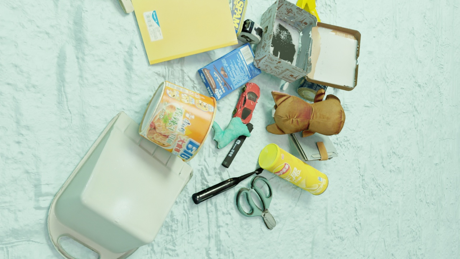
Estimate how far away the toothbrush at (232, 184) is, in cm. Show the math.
Edge pixels: (192, 200), (261, 167)
Physical size parallel to the image plane: about 18.9 cm
Size in the image = sqrt((261 - 192)^2 + (200 - 167)^2) = 76 px
Focal length: about 330 px
Distance = focal length * physical size / size in the image = 330 * 18.9 / 76 = 82.1 cm
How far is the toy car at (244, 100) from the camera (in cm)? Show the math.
Edge pixels: (256, 84), (241, 120)
Physical size parallel to the image plane: about 10.0 cm
Size in the image = sqrt((256 - 241)^2 + (120 - 84)^2) = 39 px
Distance = focal length * physical size / size in the image = 330 * 10.0 / 39 = 84.6 cm
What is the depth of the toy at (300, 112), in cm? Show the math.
Edge pixels: (266, 126), (344, 123)
Physical size parallel to the image plane: about 20.6 cm
Size in the image = sqrt((344 - 266)^2 + (126 - 123)^2) = 78 px
Distance = focal length * physical size / size in the image = 330 * 20.6 / 78 = 87.2 cm
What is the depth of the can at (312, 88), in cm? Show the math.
Edge pixels: (300, 80), (326, 90)
Physical size parallel to the image plane: about 7.7 cm
Size in the image = sqrt((326 - 300)^2 + (90 - 80)^2) = 28 px
Distance = focal length * physical size / size in the image = 330 * 7.7 / 28 = 90.8 cm
